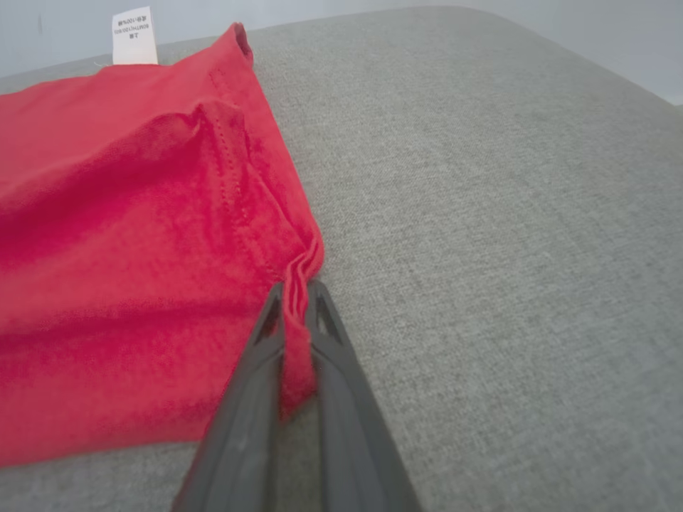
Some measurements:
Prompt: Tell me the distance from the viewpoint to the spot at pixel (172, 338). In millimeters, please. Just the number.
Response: 93

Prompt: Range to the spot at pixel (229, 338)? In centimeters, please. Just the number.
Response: 9.3

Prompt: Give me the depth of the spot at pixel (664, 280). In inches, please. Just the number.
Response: 4.6

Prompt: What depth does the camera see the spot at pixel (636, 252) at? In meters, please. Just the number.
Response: 0.124

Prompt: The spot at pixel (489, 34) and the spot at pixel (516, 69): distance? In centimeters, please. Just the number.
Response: 7.2

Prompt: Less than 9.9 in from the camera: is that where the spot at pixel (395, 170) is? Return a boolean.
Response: true

